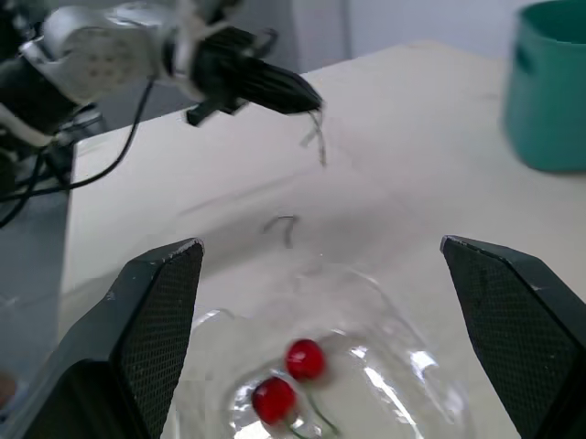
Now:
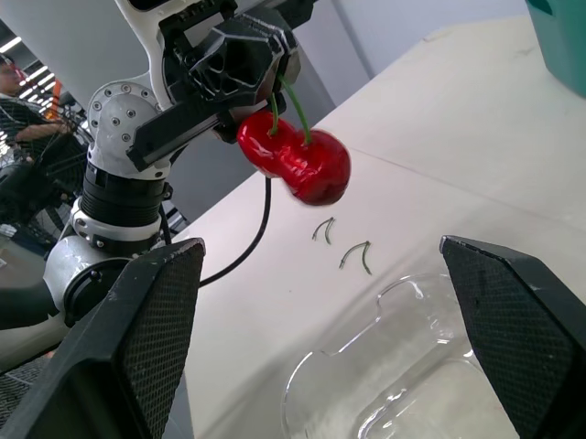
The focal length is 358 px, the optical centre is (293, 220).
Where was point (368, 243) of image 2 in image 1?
[295, 219]
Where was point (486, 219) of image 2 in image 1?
[411, 235]
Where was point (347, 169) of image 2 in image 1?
moved
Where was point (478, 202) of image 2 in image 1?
[408, 217]
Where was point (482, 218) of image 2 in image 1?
[408, 233]
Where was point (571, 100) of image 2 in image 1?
[511, 156]
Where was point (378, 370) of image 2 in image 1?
[272, 343]
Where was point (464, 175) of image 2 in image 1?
[404, 187]
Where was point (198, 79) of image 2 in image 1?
moved
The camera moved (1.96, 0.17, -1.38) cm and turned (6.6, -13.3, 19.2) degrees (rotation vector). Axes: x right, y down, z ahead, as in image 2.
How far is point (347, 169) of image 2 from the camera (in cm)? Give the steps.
Match in image 1: it moved, so can't triangulate
Depth ~ 14.4 cm
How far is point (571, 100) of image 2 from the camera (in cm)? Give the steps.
Match in image 1: (511, 156)
Lens distortion: too large to triangulate
Depth ~ 40.8 cm
